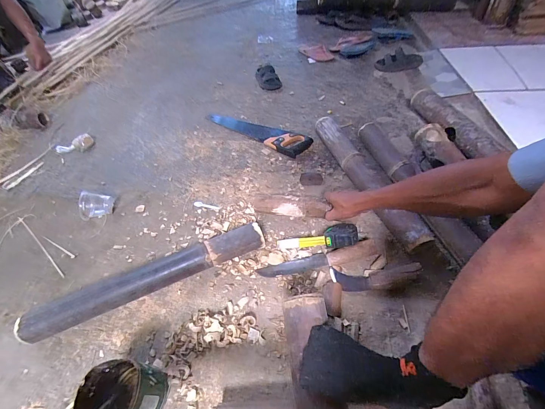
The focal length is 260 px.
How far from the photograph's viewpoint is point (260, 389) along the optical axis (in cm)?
50.0

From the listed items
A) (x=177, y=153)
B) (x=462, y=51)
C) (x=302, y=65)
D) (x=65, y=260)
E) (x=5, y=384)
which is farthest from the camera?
(x=302, y=65)

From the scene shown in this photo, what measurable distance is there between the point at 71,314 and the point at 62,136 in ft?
2.732

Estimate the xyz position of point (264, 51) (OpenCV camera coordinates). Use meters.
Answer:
(-0.043, -0.810, 1.382)

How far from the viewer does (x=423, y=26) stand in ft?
3.768

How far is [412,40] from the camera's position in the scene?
1.130 meters

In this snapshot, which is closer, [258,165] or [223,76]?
[258,165]

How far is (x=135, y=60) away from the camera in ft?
4.545

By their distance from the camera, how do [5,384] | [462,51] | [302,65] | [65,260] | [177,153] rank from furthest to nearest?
[302,65]
[462,51]
[177,153]
[65,260]
[5,384]

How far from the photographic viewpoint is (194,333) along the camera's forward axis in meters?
0.554

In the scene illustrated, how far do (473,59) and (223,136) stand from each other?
1.008 metres

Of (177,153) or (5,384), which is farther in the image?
(177,153)

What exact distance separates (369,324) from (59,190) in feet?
3.276

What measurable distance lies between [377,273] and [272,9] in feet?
5.461

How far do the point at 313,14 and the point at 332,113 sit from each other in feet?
2.967

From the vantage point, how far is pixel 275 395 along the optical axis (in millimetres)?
493

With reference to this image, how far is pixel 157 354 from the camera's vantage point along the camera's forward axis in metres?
0.539

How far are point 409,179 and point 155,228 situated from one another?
0.655 meters

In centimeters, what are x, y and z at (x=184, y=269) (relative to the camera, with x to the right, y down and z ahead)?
(-20.3, 15.1, 60.3)

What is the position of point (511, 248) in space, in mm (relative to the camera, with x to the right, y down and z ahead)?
(206, 38, 225)

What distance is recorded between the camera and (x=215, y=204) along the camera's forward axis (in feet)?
2.610

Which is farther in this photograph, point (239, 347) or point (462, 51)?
point (462, 51)

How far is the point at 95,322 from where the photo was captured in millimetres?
589
